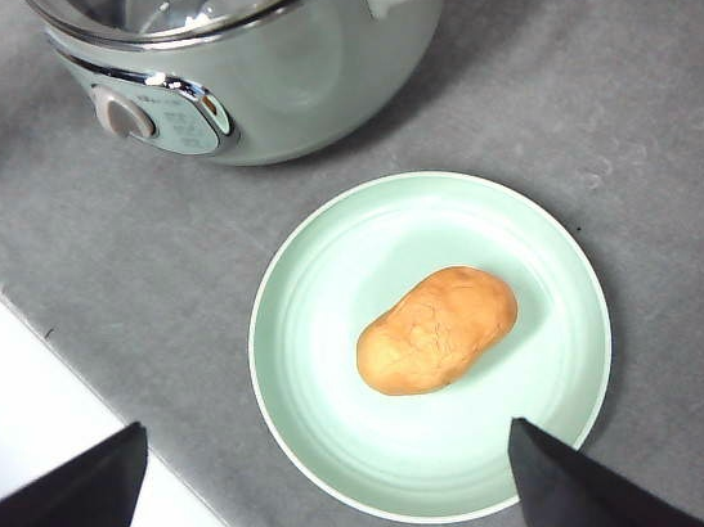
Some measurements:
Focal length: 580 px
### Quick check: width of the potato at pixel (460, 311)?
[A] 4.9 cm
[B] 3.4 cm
[A] 4.9 cm

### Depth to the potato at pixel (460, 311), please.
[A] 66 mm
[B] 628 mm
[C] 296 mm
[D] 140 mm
[C] 296 mm

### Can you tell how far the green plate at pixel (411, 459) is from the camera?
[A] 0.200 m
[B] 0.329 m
[B] 0.329 m

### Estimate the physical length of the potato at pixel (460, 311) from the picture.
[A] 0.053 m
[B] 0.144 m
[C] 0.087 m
[C] 0.087 m

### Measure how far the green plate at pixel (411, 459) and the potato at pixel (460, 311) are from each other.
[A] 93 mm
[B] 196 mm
[A] 93 mm

